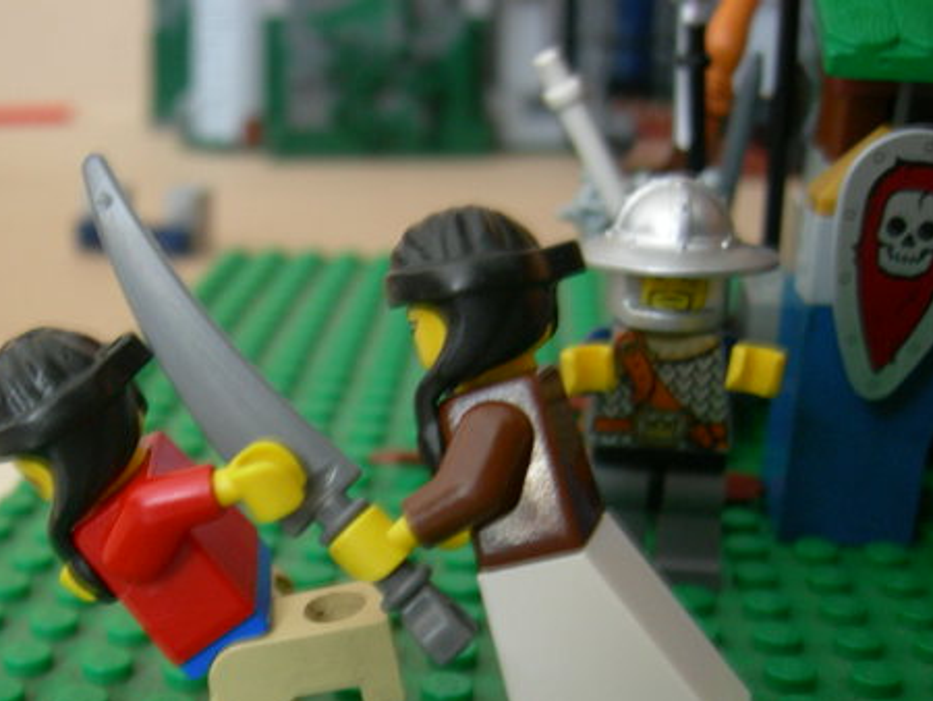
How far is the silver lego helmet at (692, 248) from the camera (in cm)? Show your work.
Edges: (614, 319), (727, 206)
Real size ≈ 1.6 cm
Size in pixels = √((727 - 614)² + (319 - 206)²) = 160 px
Focal length ≈ 1380 px
Depth = focal length · real size / size in pixels = 1380 · 1.6 / 160 = 13.8 cm
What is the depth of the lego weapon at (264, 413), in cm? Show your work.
Edges: (82, 173), (468, 647)
Real size ≈ 4.6 cm
Size in pixels = √((468 - 82)² + (647 - 173)²) = 611 px
Depth = focal length · real size / size in pixels = 1380 · 4.6 / 611 = 10.4 cm
